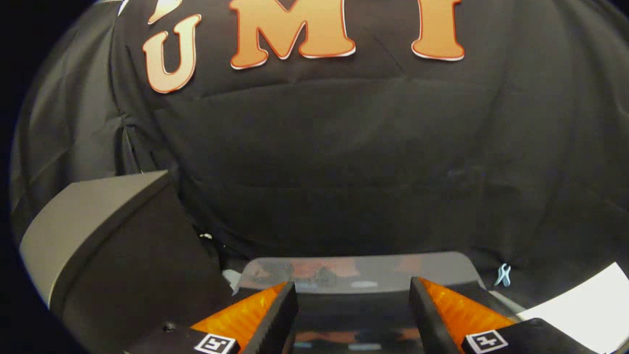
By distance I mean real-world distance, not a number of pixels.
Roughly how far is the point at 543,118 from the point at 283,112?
85.6cm

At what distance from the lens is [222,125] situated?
2.519 feet

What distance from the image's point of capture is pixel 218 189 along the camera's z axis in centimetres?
93.3

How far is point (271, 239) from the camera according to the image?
3.246ft

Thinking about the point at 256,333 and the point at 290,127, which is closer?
the point at 256,333

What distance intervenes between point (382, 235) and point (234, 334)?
832 mm

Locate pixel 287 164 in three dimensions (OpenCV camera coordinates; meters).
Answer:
(-0.088, -0.048, 0.781)

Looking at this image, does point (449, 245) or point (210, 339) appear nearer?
point (210, 339)

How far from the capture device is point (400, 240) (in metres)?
0.835

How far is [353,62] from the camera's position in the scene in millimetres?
588

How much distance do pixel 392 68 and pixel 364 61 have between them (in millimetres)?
81

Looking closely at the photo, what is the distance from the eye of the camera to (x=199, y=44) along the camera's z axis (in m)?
0.633

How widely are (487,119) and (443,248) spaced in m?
0.607

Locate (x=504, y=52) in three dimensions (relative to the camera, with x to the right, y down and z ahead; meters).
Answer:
(0.544, -0.462, 0.449)

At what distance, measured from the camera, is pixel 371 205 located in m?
0.786

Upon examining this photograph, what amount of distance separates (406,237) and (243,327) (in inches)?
33.35

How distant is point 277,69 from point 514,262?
1.273 m

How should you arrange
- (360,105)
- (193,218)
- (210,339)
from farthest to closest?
(193,218)
(360,105)
(210,339)

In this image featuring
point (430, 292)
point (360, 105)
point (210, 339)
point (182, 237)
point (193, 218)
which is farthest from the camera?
point (193, 218)

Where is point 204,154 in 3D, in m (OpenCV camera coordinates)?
(-0.426, -0.102, 0.853)

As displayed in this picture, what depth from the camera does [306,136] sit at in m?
0.723

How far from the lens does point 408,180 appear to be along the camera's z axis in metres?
0.719

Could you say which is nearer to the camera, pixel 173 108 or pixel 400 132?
pixel 400 132
